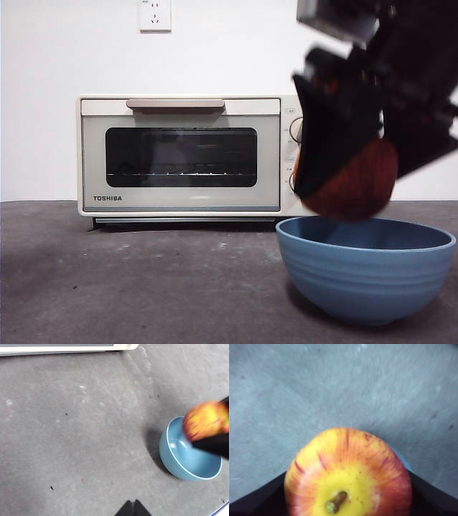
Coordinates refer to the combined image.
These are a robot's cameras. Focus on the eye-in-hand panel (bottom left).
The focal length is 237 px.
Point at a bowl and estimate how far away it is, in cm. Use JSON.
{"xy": [191, 456], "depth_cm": 46.4}
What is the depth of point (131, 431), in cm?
43.3
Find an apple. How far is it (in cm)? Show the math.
Location: (207, 422)
Opposite edges: (202, 403), (211, 436)
Size in the image = √((211 − 202)² + (436 − 403)²) = 34 px
Real size ≈ 4.9 cm
Distance from the camera = focal length × real size / size in the image = 237 × 4.9 / 34 = 34.2 cm
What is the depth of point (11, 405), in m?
0.341
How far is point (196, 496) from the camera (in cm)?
43.8
